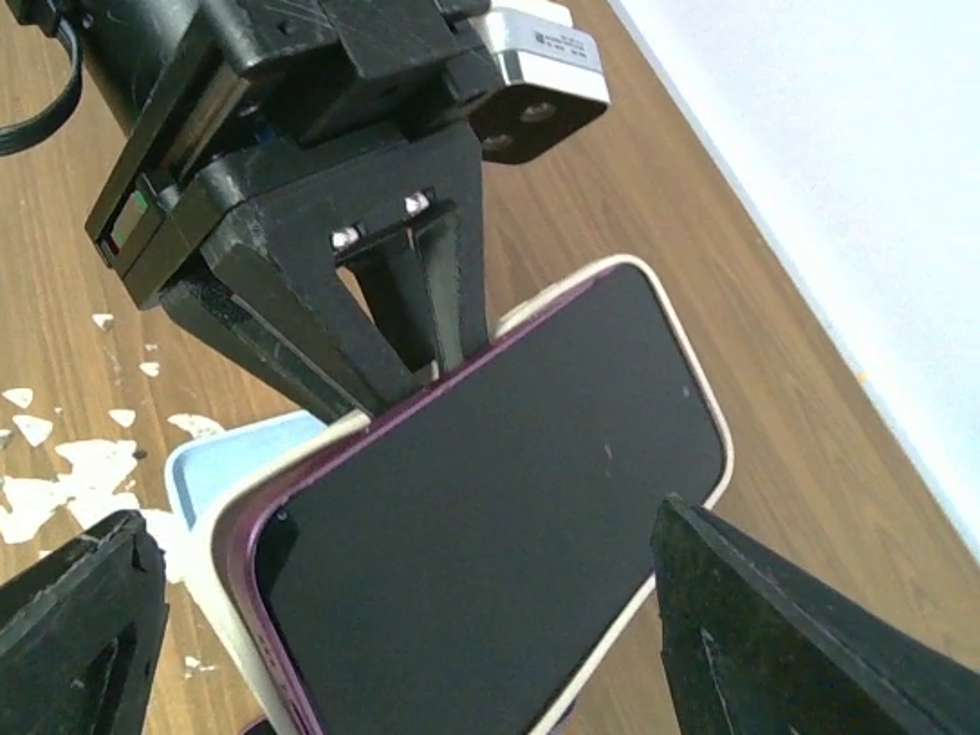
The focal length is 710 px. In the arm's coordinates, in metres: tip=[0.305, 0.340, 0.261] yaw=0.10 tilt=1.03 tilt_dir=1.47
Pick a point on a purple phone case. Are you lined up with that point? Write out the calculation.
Purple phone case: pixel (255, 513)
Where the gripper would land if lowered straight down: (347, 588)
Error right in the image ≈ -0.018 m
Error up in the image ≈ 0.011 m
Image right, in the arm's axes = (cos(yaw), sin(yaw)) = (cos(0.10), sin(0.10)) = (0.995, 0.100)
Image up, in the arm's axes = (-sin(yaw), cos(yaw)) = (-0.100, 0.995)
Move = error right × image right + error up × image up = -0.018 × (0.995, 0.100) + 0.011 × (-0.100, 0.995) = (-0.019, 0.009) m
Goal = tip + move = (0.305, 0.340) + (-0.019, 0.009) = (0.286, 0.349) m
Length of the move = √((-0.019)² + 0.009²) = 0.021 m
Lined up (within 0.02 m)? 0.021 ≥ 0.02, so no
